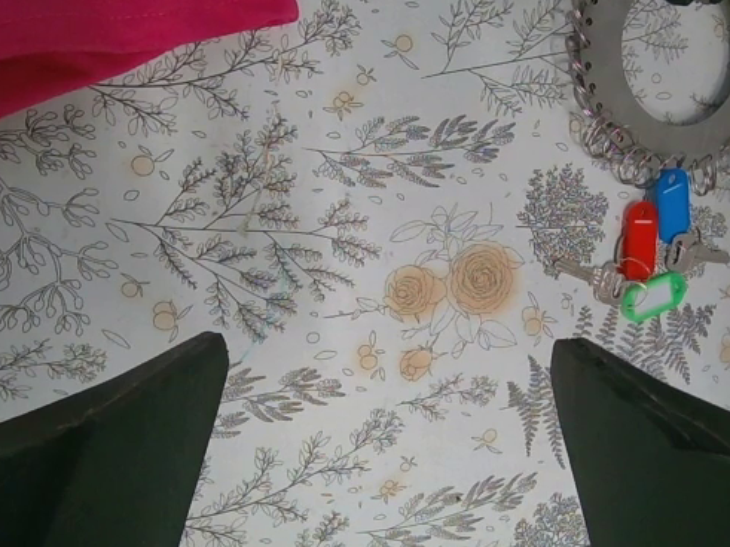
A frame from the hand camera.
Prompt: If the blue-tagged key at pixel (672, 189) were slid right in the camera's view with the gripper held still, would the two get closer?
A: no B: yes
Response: A

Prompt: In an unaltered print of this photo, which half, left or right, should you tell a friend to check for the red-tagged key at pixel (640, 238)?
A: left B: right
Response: B

